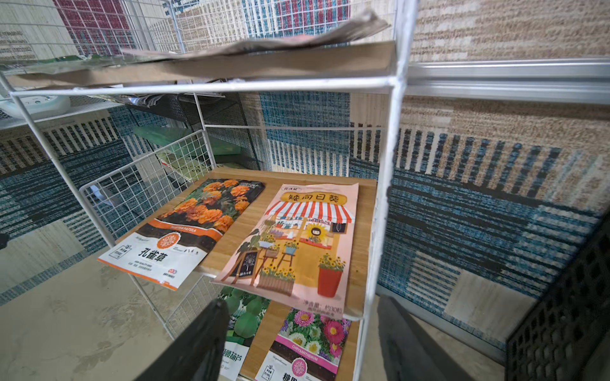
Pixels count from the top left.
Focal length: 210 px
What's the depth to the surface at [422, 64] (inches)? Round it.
10 in

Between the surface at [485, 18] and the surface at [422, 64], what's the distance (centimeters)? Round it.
6 cm

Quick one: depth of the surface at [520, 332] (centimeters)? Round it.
32 cm

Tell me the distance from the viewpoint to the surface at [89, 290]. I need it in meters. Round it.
0.51 m

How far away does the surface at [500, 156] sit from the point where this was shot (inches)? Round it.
10 in

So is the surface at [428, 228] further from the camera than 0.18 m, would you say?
Yes

